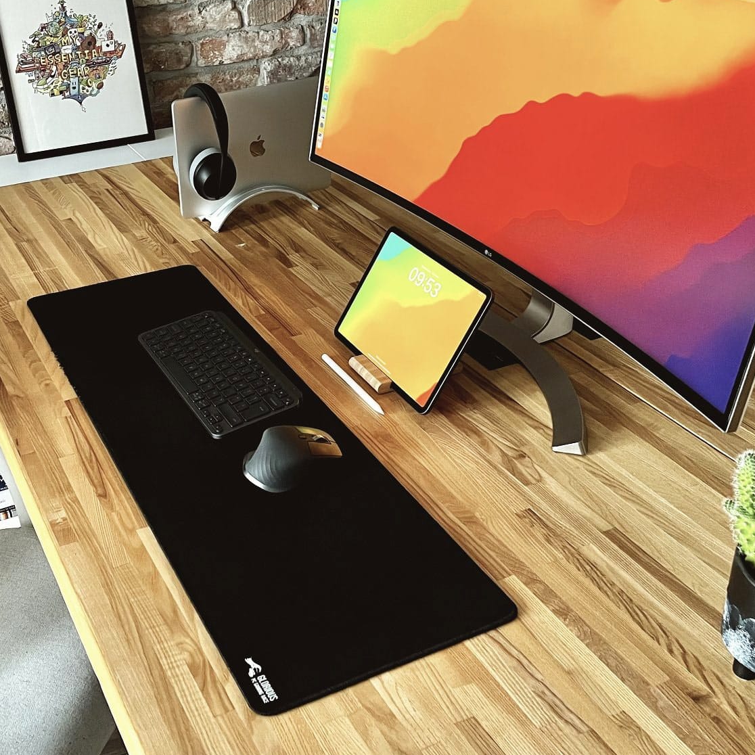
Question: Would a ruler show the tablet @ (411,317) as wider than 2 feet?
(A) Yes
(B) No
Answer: (B) No

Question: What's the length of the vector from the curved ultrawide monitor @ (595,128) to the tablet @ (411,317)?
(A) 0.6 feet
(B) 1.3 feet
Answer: (B) 1.3 feet

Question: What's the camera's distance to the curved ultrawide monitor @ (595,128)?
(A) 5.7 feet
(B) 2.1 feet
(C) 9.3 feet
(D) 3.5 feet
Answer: (A) 5.7 feet

